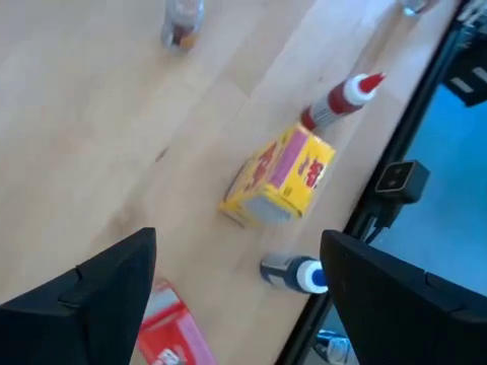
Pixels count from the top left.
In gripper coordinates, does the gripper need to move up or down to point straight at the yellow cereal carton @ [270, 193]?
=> It's down in the gripper's frame.
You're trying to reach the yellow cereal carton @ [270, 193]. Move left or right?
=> I'm going with right.
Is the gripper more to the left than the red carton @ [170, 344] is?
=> no
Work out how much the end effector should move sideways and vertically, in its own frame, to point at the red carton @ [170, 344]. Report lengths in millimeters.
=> The gripper should go 35 mm left and 120 mm down.
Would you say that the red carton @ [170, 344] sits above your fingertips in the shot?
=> No.
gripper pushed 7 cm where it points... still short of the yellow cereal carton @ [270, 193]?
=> yes
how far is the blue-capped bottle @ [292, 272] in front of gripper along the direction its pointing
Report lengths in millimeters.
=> About 158 mm, forward only.
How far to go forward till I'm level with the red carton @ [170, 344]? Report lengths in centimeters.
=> It's 7.4 cm.
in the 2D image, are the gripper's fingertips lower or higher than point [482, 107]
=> The gripper's fingertips are lower in the 2D image.
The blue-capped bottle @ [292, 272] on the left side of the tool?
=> no
